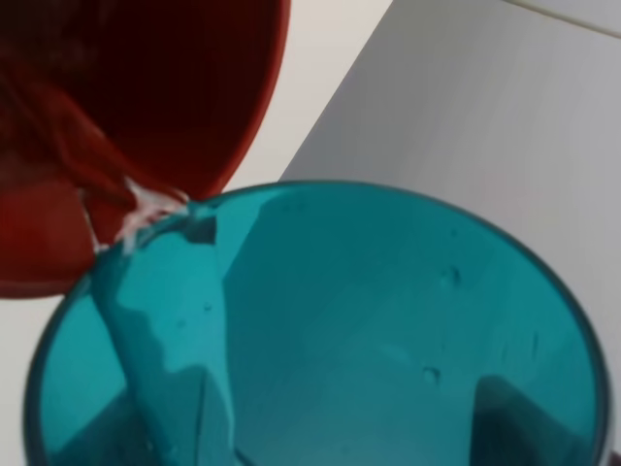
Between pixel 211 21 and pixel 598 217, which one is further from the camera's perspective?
pixel 598 217

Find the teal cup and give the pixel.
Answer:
(370, 329)

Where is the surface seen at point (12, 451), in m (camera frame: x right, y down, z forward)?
(-0.115, 0.084, 0.229)

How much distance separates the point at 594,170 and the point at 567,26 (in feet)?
0.348

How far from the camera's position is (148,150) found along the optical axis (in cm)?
13.6

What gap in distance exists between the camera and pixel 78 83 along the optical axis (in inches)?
5.99

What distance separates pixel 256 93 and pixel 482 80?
1.074ft

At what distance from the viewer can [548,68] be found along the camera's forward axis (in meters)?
0.407

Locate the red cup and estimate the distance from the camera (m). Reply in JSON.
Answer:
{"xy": [166, 87], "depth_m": 0.143}

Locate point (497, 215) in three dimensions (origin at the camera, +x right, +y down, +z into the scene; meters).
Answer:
(0.122, -0.013, 0.392)

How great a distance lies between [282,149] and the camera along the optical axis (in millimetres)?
295

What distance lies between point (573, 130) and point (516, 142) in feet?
0.118

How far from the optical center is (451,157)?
410 mm

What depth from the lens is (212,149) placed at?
131 millimetres

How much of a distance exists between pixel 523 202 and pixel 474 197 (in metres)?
0.031

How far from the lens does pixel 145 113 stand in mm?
143

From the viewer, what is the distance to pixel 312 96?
0.963 feet

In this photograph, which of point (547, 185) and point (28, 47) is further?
point (547, 185)
